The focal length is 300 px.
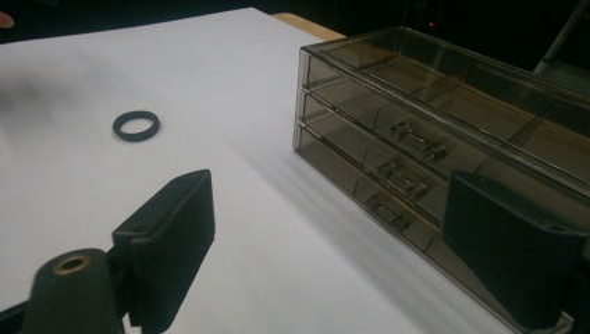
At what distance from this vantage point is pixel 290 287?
0.201 m

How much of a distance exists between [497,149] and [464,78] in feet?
0.475

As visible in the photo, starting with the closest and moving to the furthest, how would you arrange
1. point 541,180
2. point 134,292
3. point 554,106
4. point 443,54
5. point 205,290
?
point 134,292, point 541,180, point 205,290, point 554,106, point 443,54

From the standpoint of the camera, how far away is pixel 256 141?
0.315 m

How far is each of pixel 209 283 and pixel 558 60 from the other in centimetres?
170.7

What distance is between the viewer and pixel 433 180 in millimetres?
193

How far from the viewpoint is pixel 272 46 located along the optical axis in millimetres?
510

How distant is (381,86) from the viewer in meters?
0.201

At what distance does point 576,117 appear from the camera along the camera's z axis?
22.4 cm

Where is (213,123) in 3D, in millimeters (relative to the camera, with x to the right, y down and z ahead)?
(-90, -48, 335)

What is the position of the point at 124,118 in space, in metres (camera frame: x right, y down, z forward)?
(-0.182, -0.051, 0.323)

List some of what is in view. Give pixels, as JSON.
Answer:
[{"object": "ring", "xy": [135, 125]}]

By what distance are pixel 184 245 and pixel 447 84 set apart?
0.291 metres

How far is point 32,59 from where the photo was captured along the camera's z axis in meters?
0.418

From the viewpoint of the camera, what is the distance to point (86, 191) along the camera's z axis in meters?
0.250

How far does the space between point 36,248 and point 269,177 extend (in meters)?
0.177

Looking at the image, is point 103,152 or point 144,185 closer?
point 144,185
